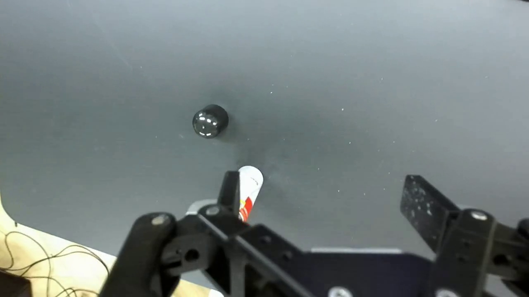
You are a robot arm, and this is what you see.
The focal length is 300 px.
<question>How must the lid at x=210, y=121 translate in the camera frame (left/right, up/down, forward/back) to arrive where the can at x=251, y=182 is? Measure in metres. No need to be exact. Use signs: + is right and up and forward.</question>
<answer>[0.07, -0.10, 0.02]</answer>
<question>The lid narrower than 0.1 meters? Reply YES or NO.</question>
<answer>YES</answer>
